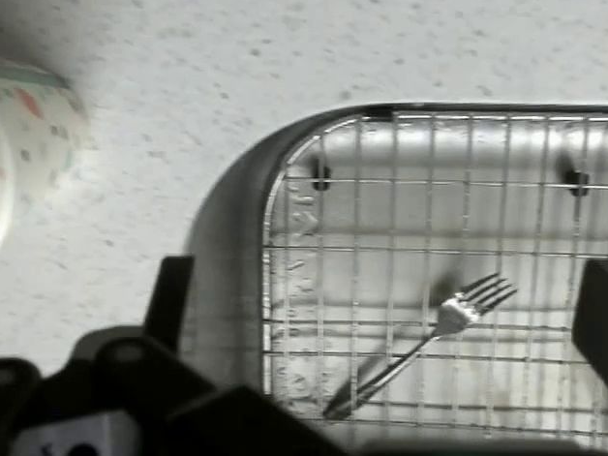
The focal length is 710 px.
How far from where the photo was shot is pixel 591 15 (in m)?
0.298

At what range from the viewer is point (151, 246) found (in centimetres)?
32.9

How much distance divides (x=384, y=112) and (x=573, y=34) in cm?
22.6

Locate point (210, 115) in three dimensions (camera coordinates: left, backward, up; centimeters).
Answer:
(4.2, -31.3, 5.0)

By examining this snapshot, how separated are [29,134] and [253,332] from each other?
34.8 cm

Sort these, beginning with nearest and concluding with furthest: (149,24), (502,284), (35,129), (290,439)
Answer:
(290,439)
(35,129)
(149,24)
(502,284)

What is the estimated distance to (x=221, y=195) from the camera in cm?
39.4

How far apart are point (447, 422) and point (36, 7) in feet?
1.496

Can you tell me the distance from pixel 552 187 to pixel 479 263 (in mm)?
78

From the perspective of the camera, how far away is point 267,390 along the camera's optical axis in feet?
1.934

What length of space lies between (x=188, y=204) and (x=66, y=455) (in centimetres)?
21.8

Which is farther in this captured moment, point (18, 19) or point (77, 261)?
point (77, 261)

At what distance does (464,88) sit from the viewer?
30.7 centimetres

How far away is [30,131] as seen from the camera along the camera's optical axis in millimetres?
243

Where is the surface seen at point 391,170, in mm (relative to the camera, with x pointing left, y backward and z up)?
(-65, -538, 43)

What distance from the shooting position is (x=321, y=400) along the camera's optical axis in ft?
1.957

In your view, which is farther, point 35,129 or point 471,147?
point 471,147

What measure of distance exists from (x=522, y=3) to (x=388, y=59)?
5.8cm

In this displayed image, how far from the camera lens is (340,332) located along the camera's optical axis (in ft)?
1.905

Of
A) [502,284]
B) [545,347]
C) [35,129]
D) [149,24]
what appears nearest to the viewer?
[35,129]

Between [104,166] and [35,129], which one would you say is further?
[104,166]

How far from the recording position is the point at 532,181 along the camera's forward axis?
541 millimetres

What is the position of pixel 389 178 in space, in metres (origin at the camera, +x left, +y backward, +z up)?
(-0.064, -0.540, 0.037)
